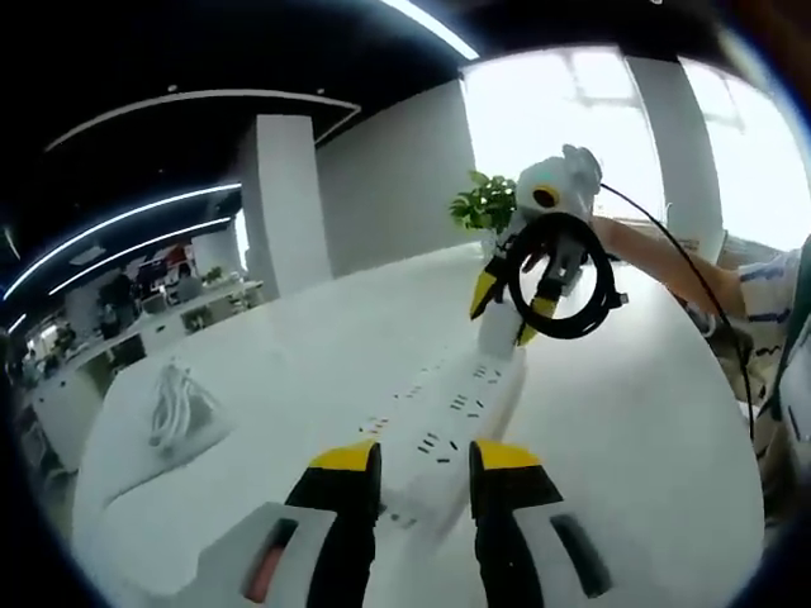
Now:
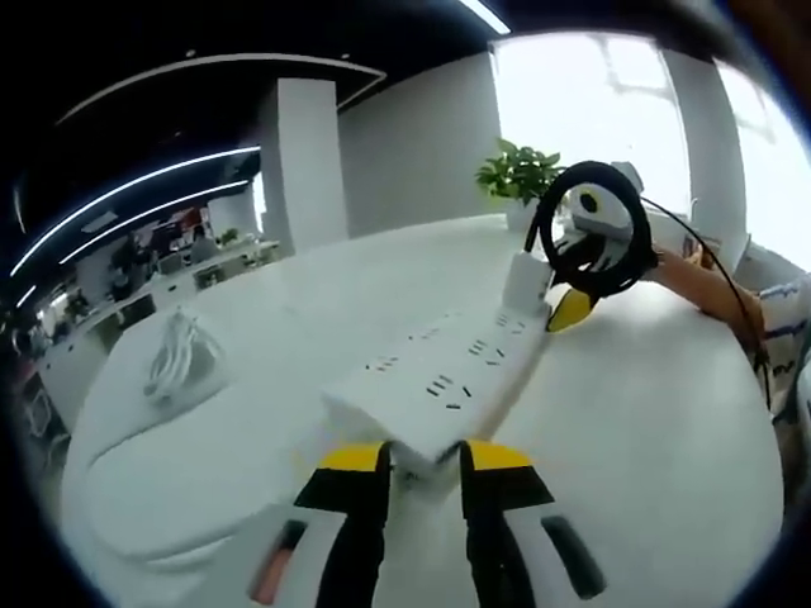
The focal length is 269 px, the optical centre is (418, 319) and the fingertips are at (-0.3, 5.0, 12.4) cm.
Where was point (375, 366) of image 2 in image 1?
[368, 429]
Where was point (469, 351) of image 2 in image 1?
[451, 406]
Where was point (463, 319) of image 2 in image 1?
[442, 373]
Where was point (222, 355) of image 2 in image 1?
[219, 407]
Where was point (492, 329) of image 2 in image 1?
[470, 382]
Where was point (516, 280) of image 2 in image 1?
[490, 326]
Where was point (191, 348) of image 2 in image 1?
[189, 402]
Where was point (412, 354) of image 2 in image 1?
[400, 413]
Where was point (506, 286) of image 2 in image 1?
[481, 333]
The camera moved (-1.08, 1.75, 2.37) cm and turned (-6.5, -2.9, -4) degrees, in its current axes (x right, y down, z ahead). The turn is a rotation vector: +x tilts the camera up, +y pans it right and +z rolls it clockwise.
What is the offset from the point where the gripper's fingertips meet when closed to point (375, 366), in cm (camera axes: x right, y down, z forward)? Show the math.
Match in image 1: (368, 429)
Lens distortion: too large to triangulate
Depth ~ 15.2 cm
Right of the camera = (x - centre x) * depth / focal length = (375 - 418) * 15.2 / 269 = -2.4 cm
Down from the camera = (y - centre y) * depth / focal length = (366 - 319) * 15.2 / 269 = 2.7 cm
Offset = (right, down, depth) - fingertips = (-2.4, 2.7, 15.2) - (-0.3, 5.0, 12.4) = (-2.1, -2.3, 2.8) cm
If I closed now, would that point be between the fingertips? no
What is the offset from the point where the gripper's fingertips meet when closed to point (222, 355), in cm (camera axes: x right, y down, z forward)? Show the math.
Match in image 1: (219, 407)
Lens distortion: too large to triangulate
Depth ~ 25.4 cm
Right of the camera ~ -23.3 cm
Down from the camera ~ 4.2 cm
Offset = (right, down, depth) - fingertips = (-23.3, 4.2, 25.4) - (-0.3, 5.0, 12.4) = (-23.0, -0.8, 13.0) cm
If I closed now, would that point be between the fingertips? no
